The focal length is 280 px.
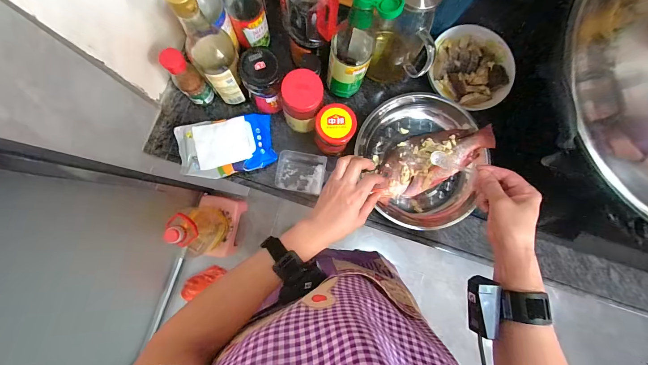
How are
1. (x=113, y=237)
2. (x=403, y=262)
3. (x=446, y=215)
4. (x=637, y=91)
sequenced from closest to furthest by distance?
(x=637, y=91) < (x=446, y=215) < (x=113, y=237) < (x=403, y=262)

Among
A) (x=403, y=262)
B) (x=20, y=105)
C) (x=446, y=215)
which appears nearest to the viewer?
(x=20, y=105)

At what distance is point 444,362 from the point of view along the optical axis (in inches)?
10.49

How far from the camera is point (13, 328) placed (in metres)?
0.594

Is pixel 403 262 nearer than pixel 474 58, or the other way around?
pixel 474 58

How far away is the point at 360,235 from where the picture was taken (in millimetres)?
1386

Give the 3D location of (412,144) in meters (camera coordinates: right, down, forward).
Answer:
(0.170, -0.073, 0.529)

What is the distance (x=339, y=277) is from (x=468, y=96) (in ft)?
1.427

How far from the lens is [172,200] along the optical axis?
1008 millimetres

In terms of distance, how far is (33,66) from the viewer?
27.5 centimetres

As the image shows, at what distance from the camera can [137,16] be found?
1.253ft

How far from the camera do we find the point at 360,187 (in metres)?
0.391

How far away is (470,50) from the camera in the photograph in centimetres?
55.8

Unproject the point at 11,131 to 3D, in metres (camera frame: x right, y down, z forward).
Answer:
(-0.309, -0.050, 0.274)

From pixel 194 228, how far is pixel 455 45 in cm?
85.6

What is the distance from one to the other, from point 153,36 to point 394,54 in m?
0.421

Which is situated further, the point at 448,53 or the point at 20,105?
the point at 448,53

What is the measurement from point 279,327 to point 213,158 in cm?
34.2

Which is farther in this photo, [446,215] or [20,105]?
[446,215]

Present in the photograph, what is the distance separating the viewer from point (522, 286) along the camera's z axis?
0.351 m

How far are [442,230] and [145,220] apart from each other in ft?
3.009

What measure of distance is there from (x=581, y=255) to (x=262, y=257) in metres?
0.631

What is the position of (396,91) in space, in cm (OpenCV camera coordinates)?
(15.2, -19.1, 58.3)
